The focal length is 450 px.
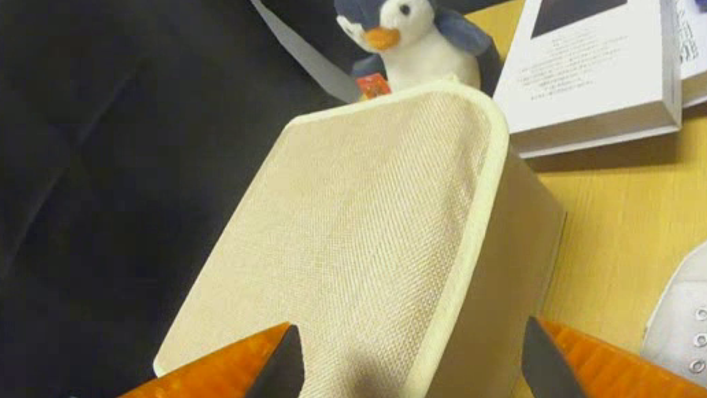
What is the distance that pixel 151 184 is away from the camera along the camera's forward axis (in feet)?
3.082

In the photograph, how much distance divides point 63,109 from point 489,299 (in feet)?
3.071

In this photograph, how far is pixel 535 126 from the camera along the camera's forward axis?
31.1 centimetres

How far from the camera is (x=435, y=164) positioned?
0.750 ft

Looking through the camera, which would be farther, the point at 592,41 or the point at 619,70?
the point at 592,41

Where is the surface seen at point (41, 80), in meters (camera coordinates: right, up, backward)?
(-0.677, 0.258, -0.759)

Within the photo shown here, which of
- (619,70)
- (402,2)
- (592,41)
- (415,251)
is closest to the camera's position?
(415,251)

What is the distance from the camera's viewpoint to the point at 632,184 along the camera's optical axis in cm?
30.0

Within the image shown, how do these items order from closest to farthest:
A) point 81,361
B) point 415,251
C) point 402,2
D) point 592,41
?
point 415,251, point 592,41, point 402,2, point 81,361

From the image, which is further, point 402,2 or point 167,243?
point 167,243

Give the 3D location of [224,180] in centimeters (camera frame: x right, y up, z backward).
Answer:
(-30.9, 4.5, -104.1)

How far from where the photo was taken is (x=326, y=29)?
1.010m

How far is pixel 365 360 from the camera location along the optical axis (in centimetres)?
18.7

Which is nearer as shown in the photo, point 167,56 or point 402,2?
point 402,2

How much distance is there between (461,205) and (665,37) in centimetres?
21.6

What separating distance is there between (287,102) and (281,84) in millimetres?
55

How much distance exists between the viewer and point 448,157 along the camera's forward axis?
0.738 ft

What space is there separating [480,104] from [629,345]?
20.2cm

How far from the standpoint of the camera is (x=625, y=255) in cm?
27.5

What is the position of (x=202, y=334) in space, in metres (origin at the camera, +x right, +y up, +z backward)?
(-0.107, -0.109, -0.291)

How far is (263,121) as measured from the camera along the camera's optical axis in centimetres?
109.0

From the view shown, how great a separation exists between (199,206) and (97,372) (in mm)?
535

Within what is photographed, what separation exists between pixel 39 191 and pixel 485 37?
894mm
